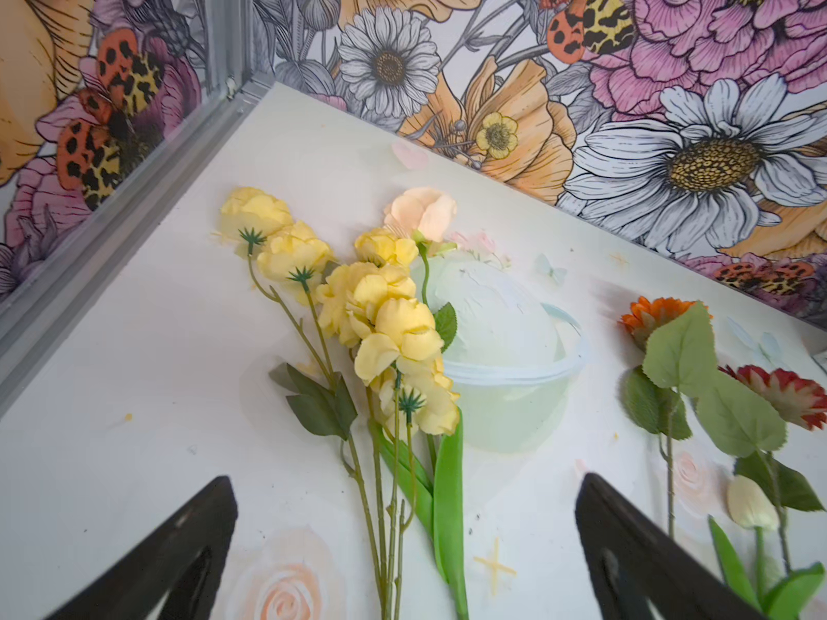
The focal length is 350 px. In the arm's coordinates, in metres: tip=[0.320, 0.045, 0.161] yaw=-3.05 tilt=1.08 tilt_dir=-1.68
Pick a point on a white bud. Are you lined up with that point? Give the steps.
White bud: at (749, 507)
Going straight down, the gripper lands at: (326, 524)
Gap right in the picture ~ 0.379 m
Gap up in the picture ~ 0.013 m
Picture right, in the arm's axes = (cos(yaw), sin(yaw)) = (cos(-3.05), sin(-3.05)) = (-0.996, -0.091)
Picture up, in the arm's axes = (-sin(yaw), cos(yaw)) = (0.091, -0.996)
Move = gap right * picture right + gap up * picture up = 0.379 * (-0.996, -0.091) + 0.013 * (0.091, -0.996) = (-0.376, -0.047) m
Goal = tip + move = (0.320, 0.045) + (-0.376, -0.047) = (-0.056, -0.002) m
Distance to move = sqrt((-0.376)**2 + (-0.047)**2) = 0.379 m
Lined up (within 0.02 m)? 0.379 >= 0.02, so no
